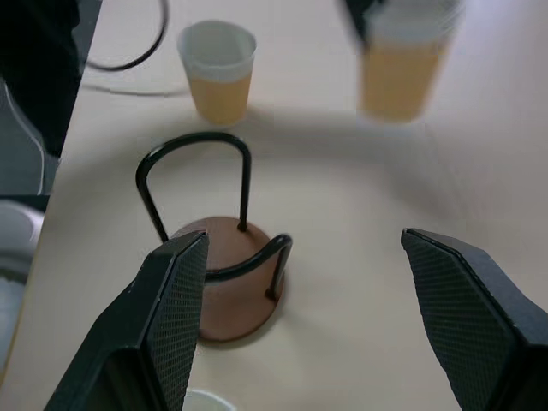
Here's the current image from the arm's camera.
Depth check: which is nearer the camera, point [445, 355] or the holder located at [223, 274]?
point [445, 355]

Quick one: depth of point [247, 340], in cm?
25.7 cm

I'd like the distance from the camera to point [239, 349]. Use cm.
25.3 cm

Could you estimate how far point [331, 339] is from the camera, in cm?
26.1 cm

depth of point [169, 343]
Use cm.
6.7 cm

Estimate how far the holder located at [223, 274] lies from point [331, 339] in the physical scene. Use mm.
142 mm

